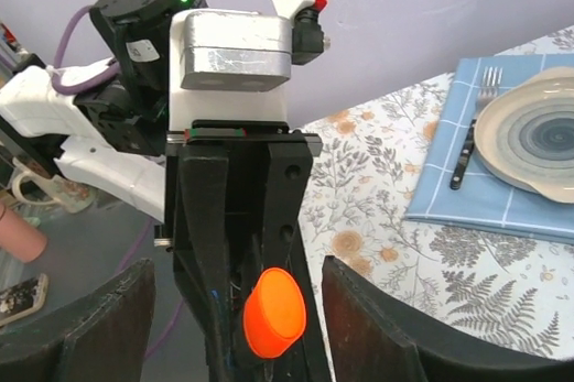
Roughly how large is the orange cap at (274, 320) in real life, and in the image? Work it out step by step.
Physical size ≈ 3.3 cm
Edges: (274, 268), (274, 358)
Size in pixels = 358 - 268 = 90 px
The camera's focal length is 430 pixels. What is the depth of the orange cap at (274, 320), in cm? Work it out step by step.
Depth = focal length · physical size / size in pixels = 430 · 3.3 / 90 = 15.8 cm
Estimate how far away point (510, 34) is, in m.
0.677
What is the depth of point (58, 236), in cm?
81.8
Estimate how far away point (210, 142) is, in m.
0.202
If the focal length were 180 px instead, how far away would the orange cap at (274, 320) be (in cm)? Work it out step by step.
Depth = focal length · physical size / size in pixels = 180 · 3.3 / 90 = 6.6 cm
